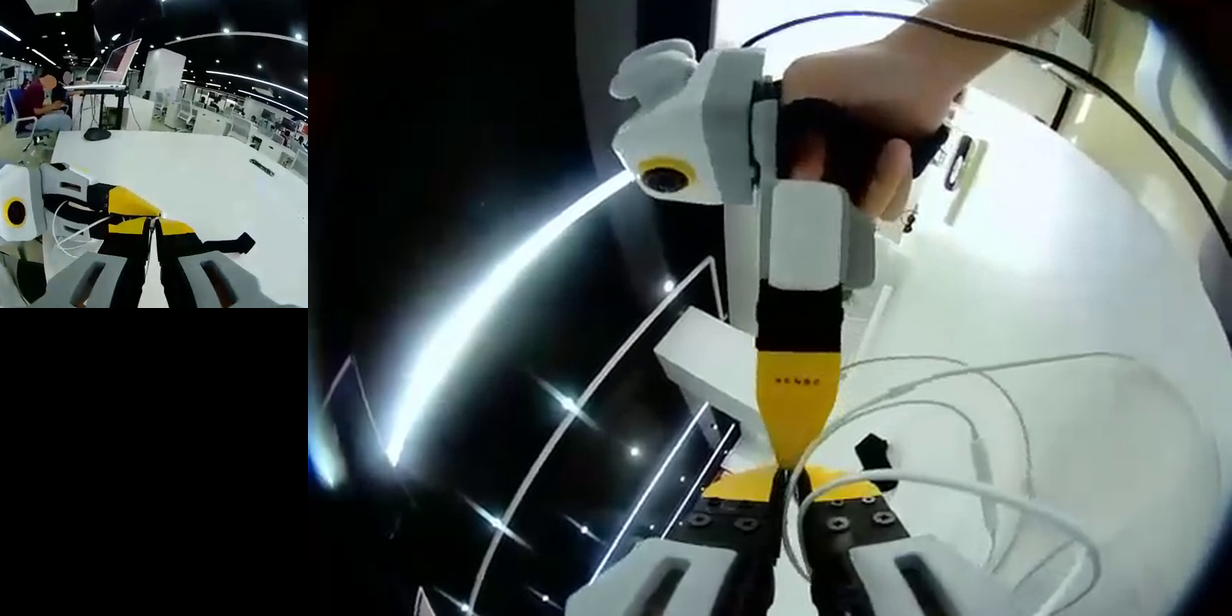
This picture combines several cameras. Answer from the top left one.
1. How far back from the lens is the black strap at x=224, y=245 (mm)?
164 mm.
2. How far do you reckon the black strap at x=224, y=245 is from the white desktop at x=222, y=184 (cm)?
22.6 cm.
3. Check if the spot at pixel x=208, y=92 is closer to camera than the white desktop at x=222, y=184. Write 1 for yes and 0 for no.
0
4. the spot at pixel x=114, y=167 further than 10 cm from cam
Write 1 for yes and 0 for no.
1
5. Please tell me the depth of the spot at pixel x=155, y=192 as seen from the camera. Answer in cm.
29.1 cm.
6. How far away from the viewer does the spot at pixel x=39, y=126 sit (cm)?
122.4 cm.
